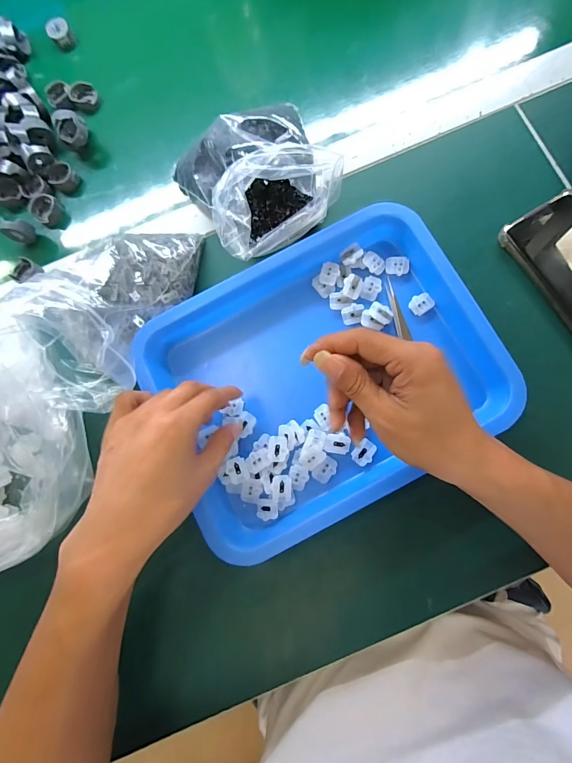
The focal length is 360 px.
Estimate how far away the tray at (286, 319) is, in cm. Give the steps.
Edges: (194, 515), (508, 350)
Physical size ~ 31.8 cm
Apparent size = sqrt((508 - 194)**2 + (515 - 350)**2) = 355 px
Distance = focal length * physical size / apparent size = 360 * 31.8 / 355 = 32.2 cm
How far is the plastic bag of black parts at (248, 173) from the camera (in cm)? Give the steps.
Edges: (231, 255), (336, 153)
Physical size ~ 13.5 cm
Apparent size = sqrt((336 - 231)**2 + (255 - 153)**2) = 146 px
Distance = focal length * physical size / apparent size = 360 * 13.5 / 146 = 33.3 cm
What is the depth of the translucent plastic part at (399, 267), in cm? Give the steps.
Edges: (385, 266), (410, 266)
Physical size ~ 2.3 cm
Apparent size = 410 - 385 = 25 px
Distance = focal length * physical size / apparent size = 360 * 2.3 / 25 = 33.1 cm
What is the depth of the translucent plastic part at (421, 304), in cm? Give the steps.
Edges: (410, 311), (430, 296)
Physical size ~ 2.3 cm
Apparent size = sqrt((430 - 410)**2 + (311 - 296)**2) = 25 px
Distance = focal length * physical size / apparent size = 360 * 2.3 / 25 = 33.1 cm
